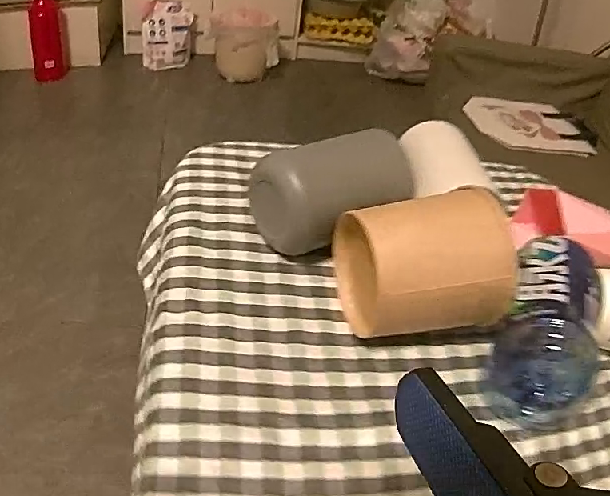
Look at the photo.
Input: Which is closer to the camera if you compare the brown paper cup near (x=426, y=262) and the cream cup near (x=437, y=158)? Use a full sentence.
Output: Depth-wise, of the brown paper cup near (x=426, y=262) and the cream cup near (x=437, y=158), the nearer is the brown paper cup.
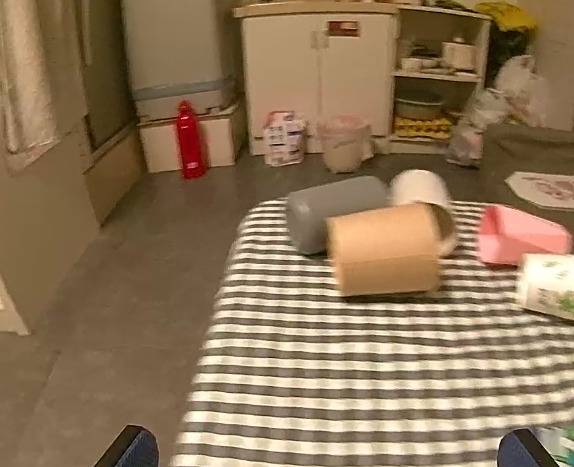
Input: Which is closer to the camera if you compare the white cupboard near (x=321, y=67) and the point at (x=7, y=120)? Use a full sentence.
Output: Depth-wise, of the white cupboard near (x=321, y=67) and the point at (x=7, y=120), the nearer is the point at (x=7, y=120).
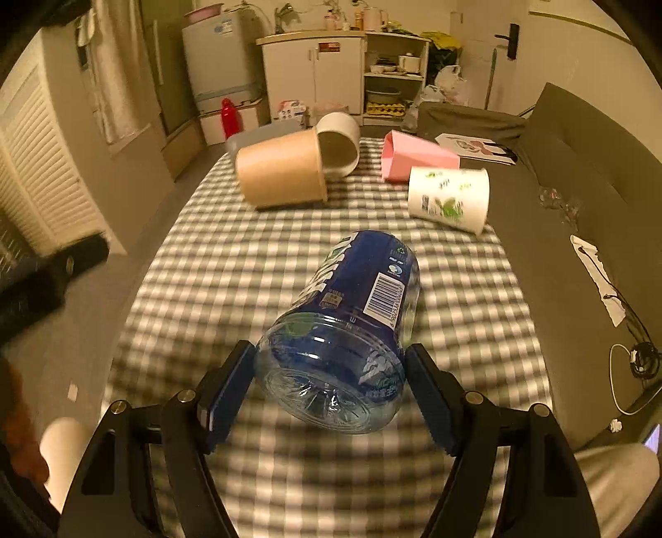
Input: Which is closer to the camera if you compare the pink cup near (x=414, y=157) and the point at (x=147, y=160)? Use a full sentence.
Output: Depth-wise, of the pink cup near (x=414, y=157) and the point at (x=147, y=160), the nearer is the pink cup near (x=414, y=157).
